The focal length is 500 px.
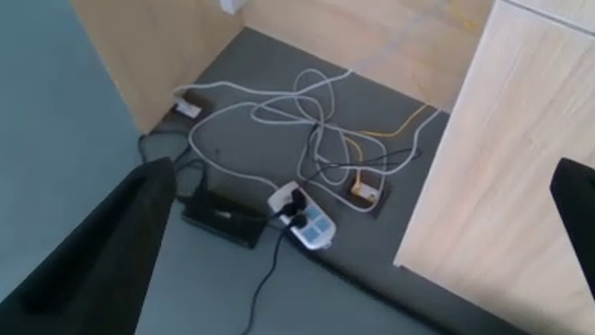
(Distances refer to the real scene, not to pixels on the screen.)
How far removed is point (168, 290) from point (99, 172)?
1.093ft

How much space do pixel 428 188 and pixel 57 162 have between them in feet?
2.88

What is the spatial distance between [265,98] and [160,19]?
0.31 meters

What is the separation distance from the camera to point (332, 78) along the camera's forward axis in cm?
133.8

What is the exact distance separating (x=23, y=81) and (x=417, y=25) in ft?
3.22

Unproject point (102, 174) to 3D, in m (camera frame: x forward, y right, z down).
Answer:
(1.211, -0.444, 0.018)

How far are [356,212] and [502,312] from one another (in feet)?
1.23

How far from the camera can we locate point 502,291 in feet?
2.99

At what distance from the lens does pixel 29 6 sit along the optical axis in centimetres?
148.5

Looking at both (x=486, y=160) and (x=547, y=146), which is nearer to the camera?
(x=547, y=146)

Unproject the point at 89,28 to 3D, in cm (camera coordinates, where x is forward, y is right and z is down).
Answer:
(101.9, -39.4, -26.4)

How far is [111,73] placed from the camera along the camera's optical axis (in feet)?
3.65

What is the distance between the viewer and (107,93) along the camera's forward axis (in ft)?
4.38

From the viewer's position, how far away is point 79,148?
1.25m

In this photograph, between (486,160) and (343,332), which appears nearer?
(486,160)

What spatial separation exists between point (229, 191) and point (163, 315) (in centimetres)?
31.0

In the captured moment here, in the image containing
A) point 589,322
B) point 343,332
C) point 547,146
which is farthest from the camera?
point 343,332

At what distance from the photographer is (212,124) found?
50.58 inches

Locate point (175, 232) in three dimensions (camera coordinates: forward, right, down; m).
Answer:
(1.156, -0.267, 0.146)

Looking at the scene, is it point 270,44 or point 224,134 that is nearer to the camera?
point 224,134

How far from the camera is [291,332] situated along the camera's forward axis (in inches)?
40.55

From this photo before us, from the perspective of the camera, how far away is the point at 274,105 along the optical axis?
130.2cm

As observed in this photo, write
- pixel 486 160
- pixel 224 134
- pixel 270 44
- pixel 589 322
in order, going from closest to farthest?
pixel 486 160, pixel 589 322, pixel 224 134, pixel 270 44
